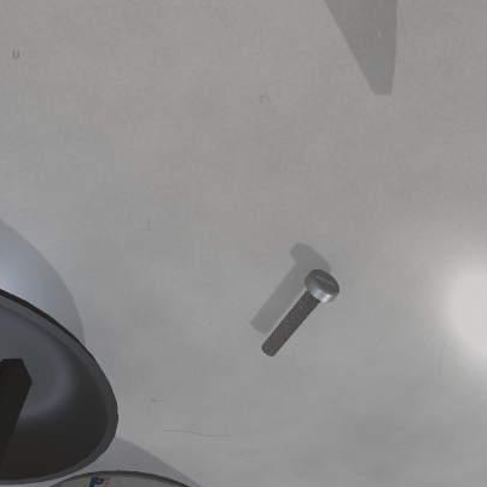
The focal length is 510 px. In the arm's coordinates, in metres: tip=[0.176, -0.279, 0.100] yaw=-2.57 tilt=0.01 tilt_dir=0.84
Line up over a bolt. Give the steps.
Bolt: pixel (316, 293)
Where the gripper would land: (269, 241)
Offset right in the image ≈ 0.012 m
Offset up in the image ≈ -0.011 m
Image right, in the arm's axes = (cos(yaw), sin(yaw)) = (cos(-2.57), sin(-2.57)) = (-0.841, -0.541)
Image up, in the arm's axes = (-sin(yaw), cos(yaw)) = (0.541, -0.841)
Move = offset right · image right + offset up · image up = 0.012 · (-0.841, -0.541) + (-0.011) · (0.541, -0.841) = (-0.016, 0.003) m
Target = tip + move = (0.176, -0.279) + (-0.016, 0.003) = (0.160, -0.276) m
Length of the move = √((-0.016)² + 0.003²) = 0.016 m
Lined up before moving (within 0.02 m)? 0.016 < 0.02, so yes
